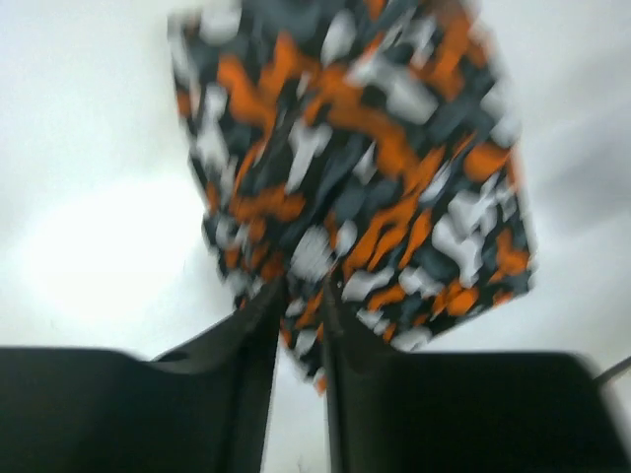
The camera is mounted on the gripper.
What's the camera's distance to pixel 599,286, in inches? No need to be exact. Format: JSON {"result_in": 16}
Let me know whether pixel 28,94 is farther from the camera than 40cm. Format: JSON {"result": false}
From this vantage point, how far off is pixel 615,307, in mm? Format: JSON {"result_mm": 417}
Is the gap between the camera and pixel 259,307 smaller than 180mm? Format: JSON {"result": true}
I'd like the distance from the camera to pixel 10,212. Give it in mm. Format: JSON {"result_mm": 280}
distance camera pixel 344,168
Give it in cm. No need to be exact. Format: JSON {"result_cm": 22}
